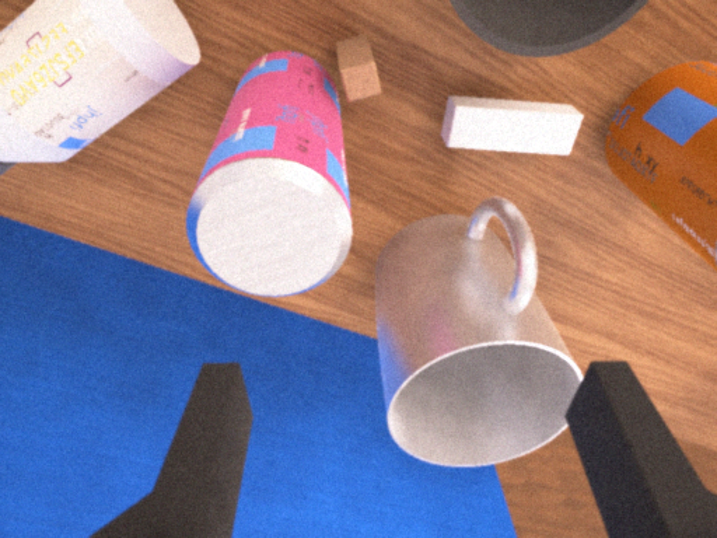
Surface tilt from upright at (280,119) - 0 deg
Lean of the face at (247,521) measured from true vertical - 0 deg
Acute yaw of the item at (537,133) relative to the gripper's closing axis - 6 deg
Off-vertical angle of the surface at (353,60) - 1 deg
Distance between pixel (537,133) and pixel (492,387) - 15.3 centimeters
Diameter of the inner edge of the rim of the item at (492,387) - 9.5 centimeters
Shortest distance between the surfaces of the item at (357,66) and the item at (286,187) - 0.7 centimeters
